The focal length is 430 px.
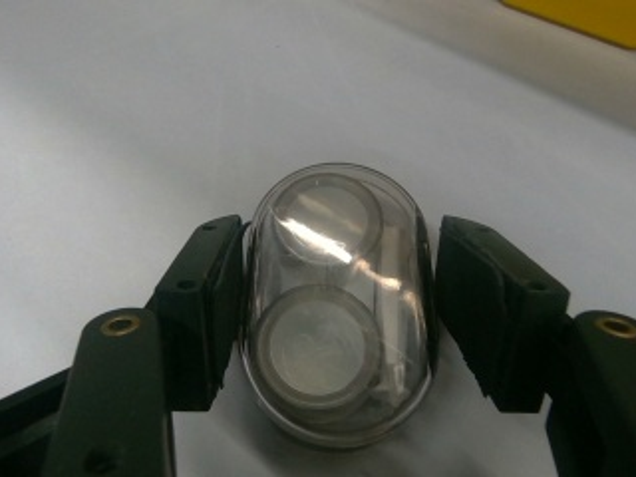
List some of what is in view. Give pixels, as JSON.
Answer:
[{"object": "small clear oval case", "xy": [336, 307]}]

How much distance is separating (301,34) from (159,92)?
5.6 centimetres

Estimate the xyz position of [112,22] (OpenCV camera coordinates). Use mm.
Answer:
(-78, -82, 160)

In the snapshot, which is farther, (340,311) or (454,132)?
(454,132)

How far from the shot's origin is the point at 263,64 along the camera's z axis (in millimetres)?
151

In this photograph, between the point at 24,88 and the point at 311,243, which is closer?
the point at 311,243

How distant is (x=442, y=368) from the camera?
0.099 metres

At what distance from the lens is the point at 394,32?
6.30 inches

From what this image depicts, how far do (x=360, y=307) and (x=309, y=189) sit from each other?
2.7cm

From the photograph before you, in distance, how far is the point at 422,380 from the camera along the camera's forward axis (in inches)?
3.07

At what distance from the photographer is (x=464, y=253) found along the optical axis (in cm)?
8.3

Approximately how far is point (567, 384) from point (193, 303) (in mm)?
58

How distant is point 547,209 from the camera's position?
124 mm

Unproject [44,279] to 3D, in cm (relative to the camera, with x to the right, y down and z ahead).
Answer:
(-7.1, 1.1, 11.0)

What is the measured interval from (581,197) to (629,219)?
0.013 meters

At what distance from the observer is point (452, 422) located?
96 mm

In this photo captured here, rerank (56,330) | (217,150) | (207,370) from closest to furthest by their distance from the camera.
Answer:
1. (207,370)
2. (56,330)
3. (217,150)

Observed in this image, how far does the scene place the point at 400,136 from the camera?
136mm
